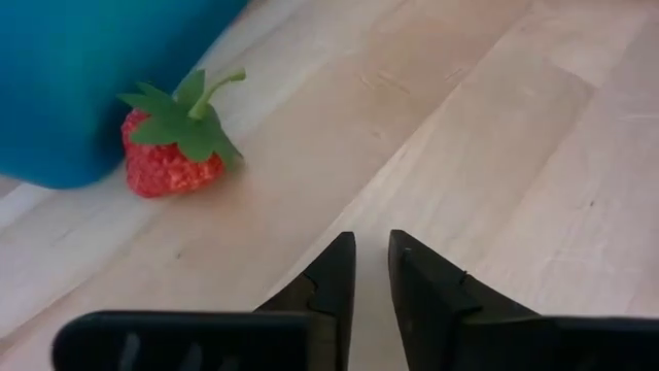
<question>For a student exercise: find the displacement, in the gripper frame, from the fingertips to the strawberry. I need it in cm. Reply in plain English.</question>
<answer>5.7 cm to the left, 3.1 cm up and 0.4 cm forward to reach the strawberry.</answer>
